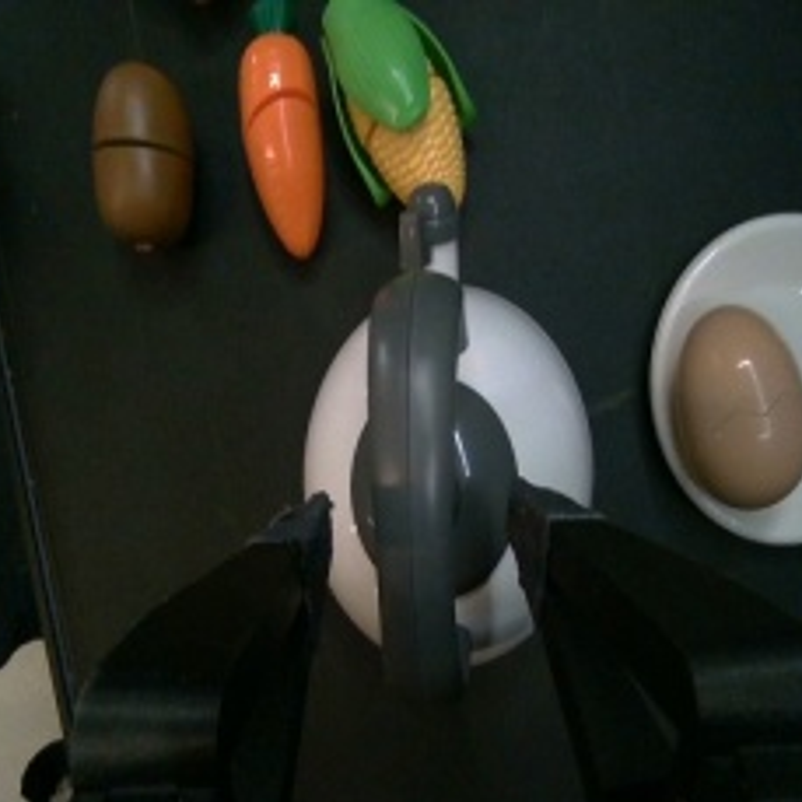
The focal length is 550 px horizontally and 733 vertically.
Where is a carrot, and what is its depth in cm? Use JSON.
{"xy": [288, 159], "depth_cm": 20.3}
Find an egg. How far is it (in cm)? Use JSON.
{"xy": [758, 383], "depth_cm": 17.8}
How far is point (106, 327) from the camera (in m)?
0.24
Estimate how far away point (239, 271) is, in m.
0.23
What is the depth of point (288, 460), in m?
0.23
